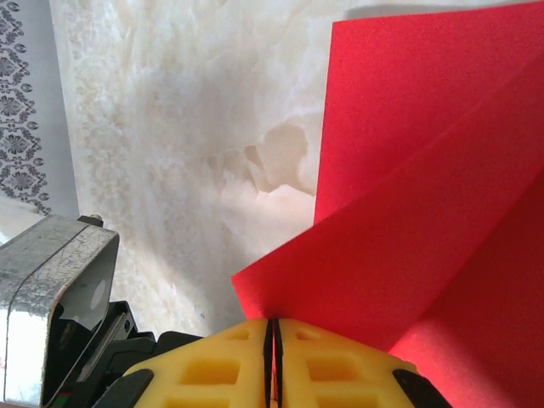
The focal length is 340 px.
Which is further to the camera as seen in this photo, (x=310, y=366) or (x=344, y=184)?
(x=344, y=184)

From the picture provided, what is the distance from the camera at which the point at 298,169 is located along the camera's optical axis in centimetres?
12.6

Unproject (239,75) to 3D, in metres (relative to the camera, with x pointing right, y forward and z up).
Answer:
(-0.014, 0.147, 0.058)

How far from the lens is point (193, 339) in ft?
0.497

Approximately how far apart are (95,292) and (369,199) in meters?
0.102

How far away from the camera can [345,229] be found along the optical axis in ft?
0.271

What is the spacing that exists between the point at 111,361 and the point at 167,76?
159 mm

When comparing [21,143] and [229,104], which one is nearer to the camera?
[229,104]

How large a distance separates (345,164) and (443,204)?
36 millimetres

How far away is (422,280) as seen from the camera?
7.9 centimetres

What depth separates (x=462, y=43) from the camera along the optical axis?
0.237 ft

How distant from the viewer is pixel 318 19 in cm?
10.8

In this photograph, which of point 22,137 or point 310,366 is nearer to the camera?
point 310,366

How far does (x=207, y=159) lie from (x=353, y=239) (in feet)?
0.384

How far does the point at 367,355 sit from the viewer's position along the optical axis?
0.225 ft

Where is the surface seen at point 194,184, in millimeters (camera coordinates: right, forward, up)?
(-46, 198, 14)

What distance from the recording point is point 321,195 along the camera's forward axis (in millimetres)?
113

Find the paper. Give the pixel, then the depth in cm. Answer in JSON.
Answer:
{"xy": [408, 221], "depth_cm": 7.5}
